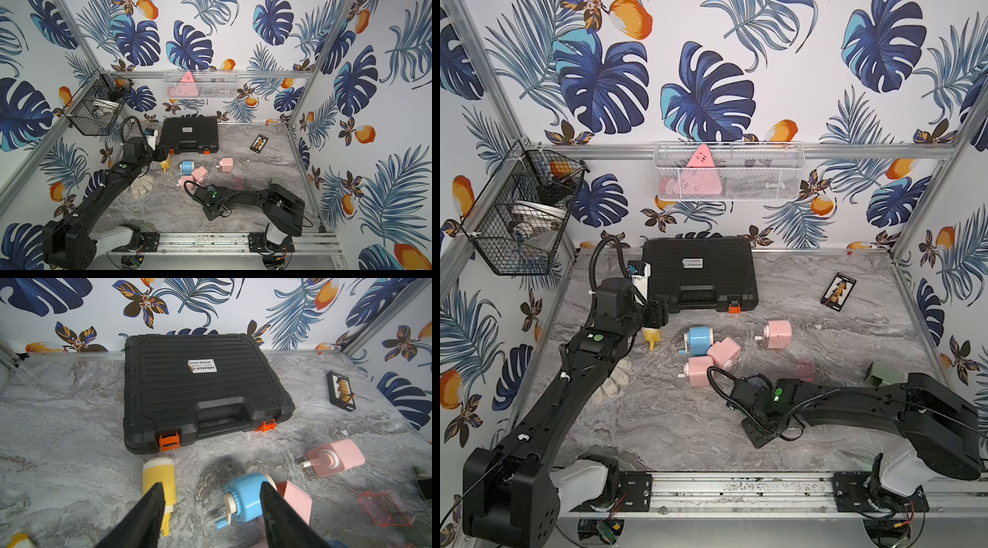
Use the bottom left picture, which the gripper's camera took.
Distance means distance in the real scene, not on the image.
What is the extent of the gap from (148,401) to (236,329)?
381 mm

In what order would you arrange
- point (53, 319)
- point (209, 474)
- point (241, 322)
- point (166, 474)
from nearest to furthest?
1. point (166, 474)
2. point (209, 474)
3. point (53, 319)
4. point (241, 322)

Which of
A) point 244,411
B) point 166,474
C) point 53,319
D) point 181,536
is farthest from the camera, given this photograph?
point 53,319

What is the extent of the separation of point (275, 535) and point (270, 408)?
27.5 cm

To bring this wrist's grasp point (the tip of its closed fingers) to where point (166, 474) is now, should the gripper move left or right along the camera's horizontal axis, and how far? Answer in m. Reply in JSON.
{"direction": "left", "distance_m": 0.068}

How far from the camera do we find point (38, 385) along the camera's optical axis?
0.340 metres

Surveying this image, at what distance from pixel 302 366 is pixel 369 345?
14.03 inches

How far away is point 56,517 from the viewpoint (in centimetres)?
23.6

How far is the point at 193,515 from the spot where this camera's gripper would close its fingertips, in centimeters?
22.2

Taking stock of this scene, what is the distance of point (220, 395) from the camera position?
32.1 centimetres

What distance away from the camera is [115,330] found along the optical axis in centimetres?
41.5

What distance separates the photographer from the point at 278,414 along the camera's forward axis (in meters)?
0.344

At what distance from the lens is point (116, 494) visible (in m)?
0.265

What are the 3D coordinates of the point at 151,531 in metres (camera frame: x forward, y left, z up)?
(0.076, 0.031, -0.059)

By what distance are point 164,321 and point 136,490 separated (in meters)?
0.400

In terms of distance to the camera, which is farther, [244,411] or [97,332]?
[97,332]

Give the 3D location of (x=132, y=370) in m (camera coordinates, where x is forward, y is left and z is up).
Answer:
(0.314, 0.167, 0.068)

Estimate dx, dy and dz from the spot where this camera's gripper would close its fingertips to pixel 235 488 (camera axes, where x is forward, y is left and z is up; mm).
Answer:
(141, -35, -70)

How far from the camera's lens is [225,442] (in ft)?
1.157

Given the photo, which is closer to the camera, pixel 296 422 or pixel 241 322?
pixel 296 422

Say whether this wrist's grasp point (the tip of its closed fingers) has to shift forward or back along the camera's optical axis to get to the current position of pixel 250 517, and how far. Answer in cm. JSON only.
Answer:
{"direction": "forward", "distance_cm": 12.6}

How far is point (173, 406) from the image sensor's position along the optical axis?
0.287 metres

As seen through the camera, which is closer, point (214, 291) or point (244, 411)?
point (244, 411)

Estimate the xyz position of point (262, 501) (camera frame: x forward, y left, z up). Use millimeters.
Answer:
(90, -30, -54)

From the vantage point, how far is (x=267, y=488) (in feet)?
0.296

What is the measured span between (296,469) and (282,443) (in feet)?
0.193

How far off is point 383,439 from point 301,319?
17.06 inches
